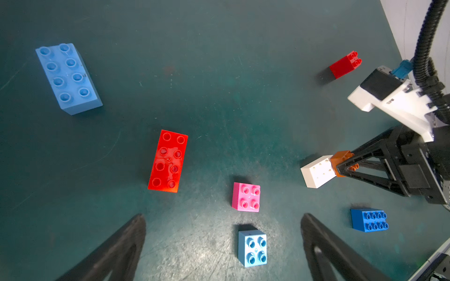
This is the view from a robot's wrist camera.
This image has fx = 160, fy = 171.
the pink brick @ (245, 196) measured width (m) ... 0.035
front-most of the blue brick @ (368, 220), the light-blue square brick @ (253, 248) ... light-blue square brick
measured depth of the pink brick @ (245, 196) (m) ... 0.201
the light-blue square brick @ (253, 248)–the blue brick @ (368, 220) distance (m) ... 0.236
